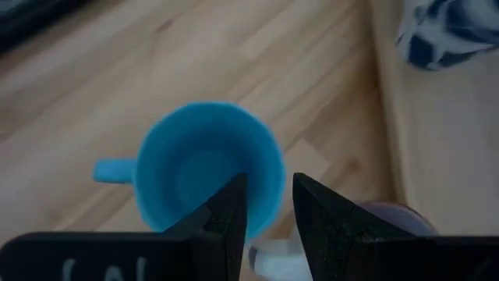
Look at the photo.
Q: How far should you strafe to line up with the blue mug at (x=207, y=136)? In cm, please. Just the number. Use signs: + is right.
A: -4.2
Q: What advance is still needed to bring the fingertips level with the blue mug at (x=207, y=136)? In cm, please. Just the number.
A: 7.2
